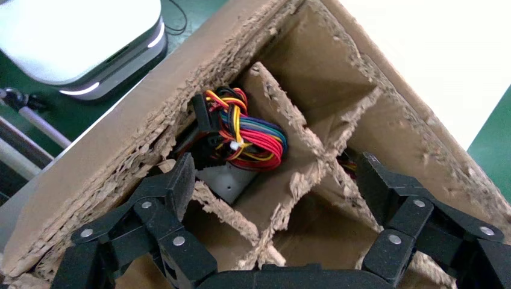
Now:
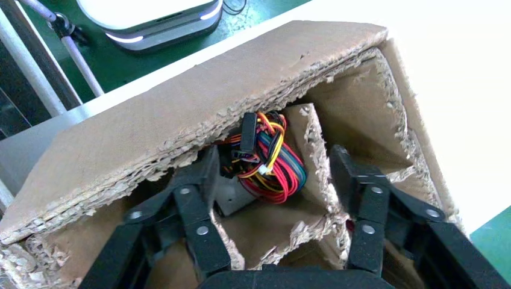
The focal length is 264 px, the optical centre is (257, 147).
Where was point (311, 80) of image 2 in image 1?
[255, 35]
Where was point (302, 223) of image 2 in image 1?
[297, 173]
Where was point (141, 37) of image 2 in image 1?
[98, 83]
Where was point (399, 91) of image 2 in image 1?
[339, 21]
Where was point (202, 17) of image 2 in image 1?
[149, 45]
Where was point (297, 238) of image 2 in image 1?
[298, 189]
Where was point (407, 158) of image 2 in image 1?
[370, 81]
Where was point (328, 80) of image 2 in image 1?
[271, 32]
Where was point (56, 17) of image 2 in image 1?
[6, 93]
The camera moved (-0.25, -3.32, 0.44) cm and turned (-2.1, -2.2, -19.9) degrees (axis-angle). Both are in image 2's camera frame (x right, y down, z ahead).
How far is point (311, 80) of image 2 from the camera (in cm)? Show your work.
Match in image 1: (255, 35)
Lens distortion: small
Without the rotation = (255, 35) rotated by (2.1, 2.2, 19.9) degrees = (306, 31)
Disparity in y = 31 - 80 = -49 px
Pixels from centre = 31 - 147 = -116 px
Depth = (focal length · move down - pixels from centre · move ahead) / disparity = (264 · (-3.32) - (-116) · 0.44) / (-49) = (-876.48 - (-51.04)) / (-49) = -825.44 / (-49) = 16.8 cm
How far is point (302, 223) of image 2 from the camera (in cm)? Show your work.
Match in image 1: (297, 173)
Lens distortion: small
Without the rotation = (297, 173) rotated by (2.1, 2.2, 19.9) degrees = (297, 177)
Disparity in y = 177 - 223 = -46 px
Pixels from centre = 177 - 147 = 30 px
Depth = (focal length · move down - pixels from centre · move ahead) / disparity = (264 · (-3.32) - 30 · 0.44) / (-46) = (-876.48 - 13.2) / (-46) = -889.68 / (-46) = 19.3 cm
